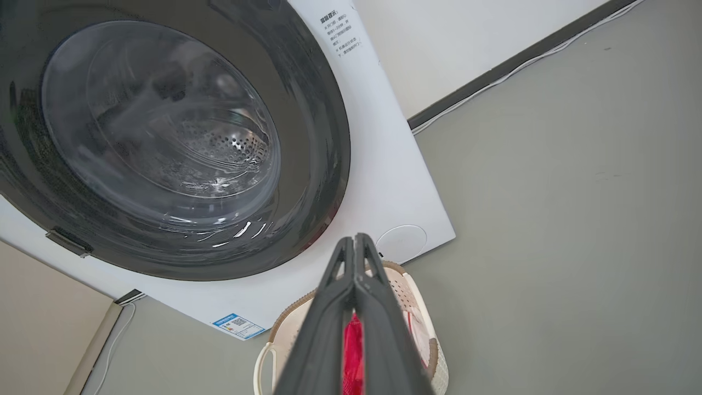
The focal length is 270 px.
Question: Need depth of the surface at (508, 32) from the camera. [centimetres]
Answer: 69.9

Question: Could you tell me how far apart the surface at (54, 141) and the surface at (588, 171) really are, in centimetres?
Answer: 87.0

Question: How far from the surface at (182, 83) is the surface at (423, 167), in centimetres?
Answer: 37.0

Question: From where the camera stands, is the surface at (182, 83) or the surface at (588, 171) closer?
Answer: surface at (182, 83)

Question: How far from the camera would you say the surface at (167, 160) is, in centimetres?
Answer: 41.8

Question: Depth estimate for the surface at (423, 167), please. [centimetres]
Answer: 43.7

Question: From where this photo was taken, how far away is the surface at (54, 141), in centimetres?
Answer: 34.3

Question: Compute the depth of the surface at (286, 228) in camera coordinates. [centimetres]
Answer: 44.2

